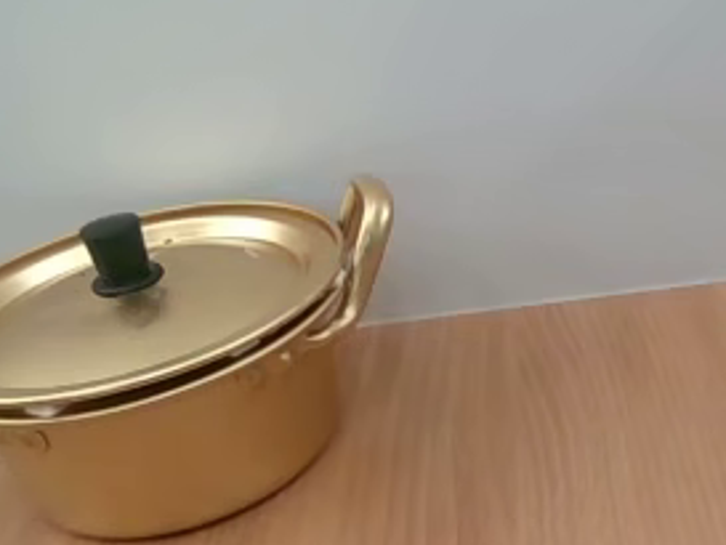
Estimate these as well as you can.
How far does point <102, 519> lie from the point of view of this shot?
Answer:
The range from the camera to point <102, 519> is 0.390 m.
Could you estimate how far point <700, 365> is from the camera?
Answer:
The range from the camera to point <700, 365> is 0.419 m.
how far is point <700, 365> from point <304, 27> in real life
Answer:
The direct distance between point <304, 27> and point <700, 365> works out to 0.219 m.
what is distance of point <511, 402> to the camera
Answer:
The z-distance from the camera to point <511, 402> is 0.426 m.
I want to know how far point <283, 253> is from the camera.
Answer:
The distance between the lens and point <283, 253> is 0.431 m.
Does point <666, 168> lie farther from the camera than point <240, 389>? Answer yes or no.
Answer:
yes
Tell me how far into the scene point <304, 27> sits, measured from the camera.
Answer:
The picture puts point <304, 27> at a depth of 0.456 m.
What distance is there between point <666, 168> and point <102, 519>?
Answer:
The estimated distance from point <102, 519> to point <666, 168> is 0.280 m.
